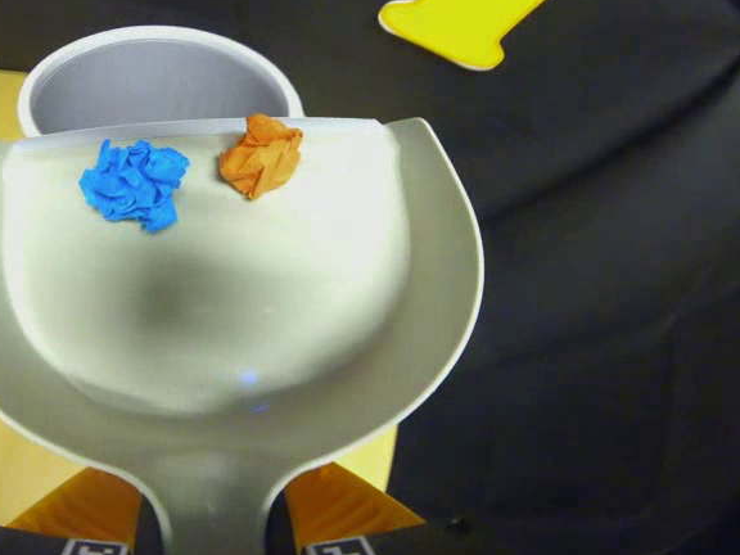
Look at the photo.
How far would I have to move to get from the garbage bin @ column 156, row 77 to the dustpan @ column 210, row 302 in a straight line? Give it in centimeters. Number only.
32.6
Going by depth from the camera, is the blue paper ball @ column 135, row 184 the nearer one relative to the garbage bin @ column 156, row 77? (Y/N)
Y
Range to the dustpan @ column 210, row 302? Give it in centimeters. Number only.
14.9
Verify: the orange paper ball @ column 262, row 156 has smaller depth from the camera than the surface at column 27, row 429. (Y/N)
N
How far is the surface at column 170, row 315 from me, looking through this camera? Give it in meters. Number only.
0.143
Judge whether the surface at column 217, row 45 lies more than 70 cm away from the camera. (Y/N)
N
